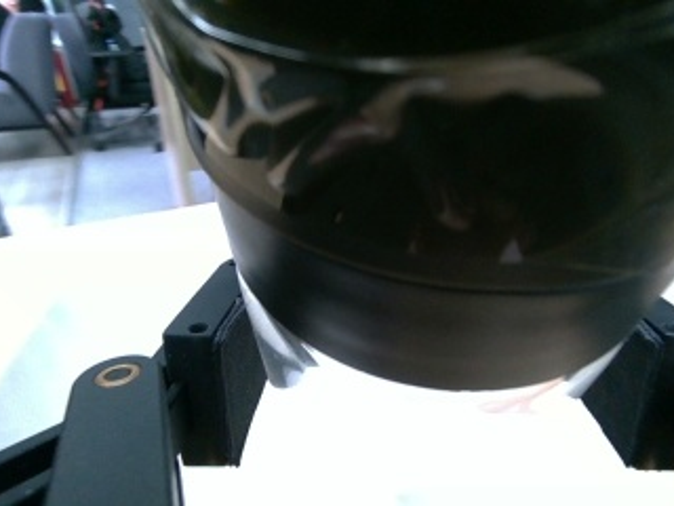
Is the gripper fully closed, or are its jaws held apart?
Open, jaws held apart
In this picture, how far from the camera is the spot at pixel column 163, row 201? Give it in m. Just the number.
2.16
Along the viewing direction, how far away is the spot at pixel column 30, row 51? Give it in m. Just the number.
2.59
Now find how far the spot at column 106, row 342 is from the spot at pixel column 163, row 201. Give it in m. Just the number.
2.12
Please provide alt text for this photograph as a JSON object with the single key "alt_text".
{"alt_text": "A glossy dark rounded object between two black gripper jaws above a bright white surface, with chairs blurred in the background."}
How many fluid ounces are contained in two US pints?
32 US fluid ounces
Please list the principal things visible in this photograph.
Glossy dark rounded object, black gripper jaws, white surface, chairs, floor
